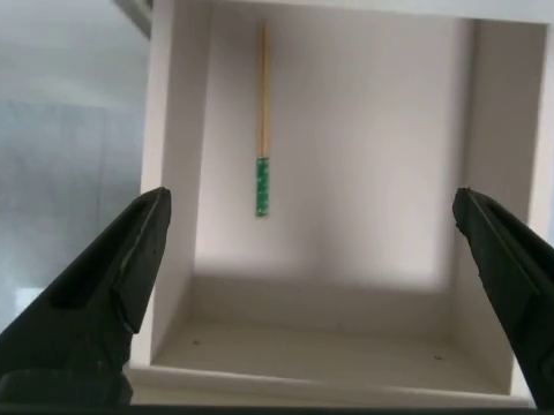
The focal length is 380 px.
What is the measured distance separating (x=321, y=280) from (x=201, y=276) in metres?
0.142

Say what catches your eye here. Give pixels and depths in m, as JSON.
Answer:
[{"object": "drawer", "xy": [179, 173], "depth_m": 0.364}, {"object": "chopstick", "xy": [262, 127], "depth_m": 0.447}]

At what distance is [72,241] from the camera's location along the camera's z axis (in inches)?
33.86

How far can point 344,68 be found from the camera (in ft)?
1.415

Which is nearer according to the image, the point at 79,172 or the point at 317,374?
the point at 317,374

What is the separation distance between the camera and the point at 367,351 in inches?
15.88

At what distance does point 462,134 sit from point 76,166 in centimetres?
77.3

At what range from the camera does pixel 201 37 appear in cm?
38.8

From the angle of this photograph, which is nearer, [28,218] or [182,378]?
[182,378]

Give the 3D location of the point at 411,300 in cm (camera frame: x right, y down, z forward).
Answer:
(16.1, 11.1, 44.6)

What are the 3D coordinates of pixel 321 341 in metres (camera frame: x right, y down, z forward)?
(0.050, 0.151, 0.422)

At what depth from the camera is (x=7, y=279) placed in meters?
0.877

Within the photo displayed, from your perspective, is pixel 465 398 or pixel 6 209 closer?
pixel 465 398

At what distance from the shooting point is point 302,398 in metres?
0.327

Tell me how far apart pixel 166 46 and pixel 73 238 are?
690 millimetres

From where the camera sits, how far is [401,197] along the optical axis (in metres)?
0.448

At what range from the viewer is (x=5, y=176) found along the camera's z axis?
2.806 ft

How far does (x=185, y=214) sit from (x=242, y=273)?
10.9 centimetres
